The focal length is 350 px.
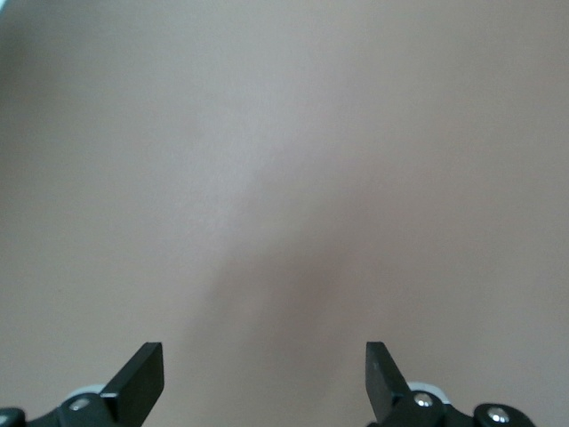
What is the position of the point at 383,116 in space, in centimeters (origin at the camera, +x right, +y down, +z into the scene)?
(9.9, -10.4, 35.5)

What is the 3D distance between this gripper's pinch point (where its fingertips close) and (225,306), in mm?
198

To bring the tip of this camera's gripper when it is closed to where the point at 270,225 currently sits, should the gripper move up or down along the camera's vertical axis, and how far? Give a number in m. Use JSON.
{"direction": "up", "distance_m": 0.054}

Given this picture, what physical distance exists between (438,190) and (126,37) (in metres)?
0.354

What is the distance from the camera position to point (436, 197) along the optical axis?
36.1 cm

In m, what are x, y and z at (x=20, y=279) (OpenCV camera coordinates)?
(-0.270, 0.063, 0.344)

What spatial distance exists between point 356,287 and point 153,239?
0.213m

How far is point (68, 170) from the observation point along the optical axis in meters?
0.343

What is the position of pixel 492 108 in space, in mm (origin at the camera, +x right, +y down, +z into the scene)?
(216, -114, 361)

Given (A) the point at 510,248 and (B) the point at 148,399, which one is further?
(A) the point at 510,248

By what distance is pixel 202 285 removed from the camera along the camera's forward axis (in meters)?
0.351

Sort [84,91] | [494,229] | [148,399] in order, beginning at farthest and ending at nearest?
1. [494,229]
2. [84,91]
3. [148,399]

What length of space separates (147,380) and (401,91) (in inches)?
13.44

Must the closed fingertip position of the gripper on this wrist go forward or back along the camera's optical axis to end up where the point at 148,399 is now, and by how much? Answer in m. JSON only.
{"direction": "back", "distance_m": 0.029}

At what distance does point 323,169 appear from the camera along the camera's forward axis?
35.3 cm

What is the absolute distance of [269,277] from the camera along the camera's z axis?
35.4 cm

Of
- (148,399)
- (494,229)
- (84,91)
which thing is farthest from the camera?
(494,229)

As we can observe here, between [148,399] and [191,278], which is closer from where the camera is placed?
[148,399]

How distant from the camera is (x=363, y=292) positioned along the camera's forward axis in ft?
1.180

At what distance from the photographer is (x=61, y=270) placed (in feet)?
1.132

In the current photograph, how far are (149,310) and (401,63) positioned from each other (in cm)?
36.2

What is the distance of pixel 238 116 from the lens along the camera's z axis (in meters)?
0.348

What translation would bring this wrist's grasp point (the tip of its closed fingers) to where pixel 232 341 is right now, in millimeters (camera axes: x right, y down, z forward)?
(-46, 65, 190)

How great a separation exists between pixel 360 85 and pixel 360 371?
0.298 metres

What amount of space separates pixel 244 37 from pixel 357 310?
0.303m

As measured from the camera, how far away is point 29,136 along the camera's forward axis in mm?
341

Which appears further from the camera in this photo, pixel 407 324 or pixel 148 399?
pixel 407 324
